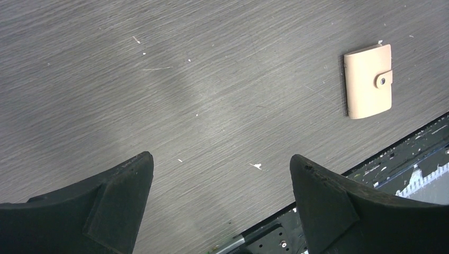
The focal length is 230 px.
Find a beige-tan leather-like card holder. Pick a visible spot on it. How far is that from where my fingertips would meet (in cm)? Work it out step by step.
Where the fingertips would meet: pixel (220, 155), depth ≈ 14.9 cm
Beige-tan leather-like card holder: pixel (368, 71), depth ≈ 34.5 cm
Forward = object depth − fingertip depth = 34.5 − 14.9 = 19.6 cm
Right of the fingertips ≈ 22.2 cm
Down from the fingertips ≈ -10.5 cm
Straight-line distance = √(forward² + right² + down²) = √(19.6² + 22.2² + (-10.5)²) = 31.4 cm
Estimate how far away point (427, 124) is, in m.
0.444
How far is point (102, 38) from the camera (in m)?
0.263
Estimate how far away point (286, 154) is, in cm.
36.8
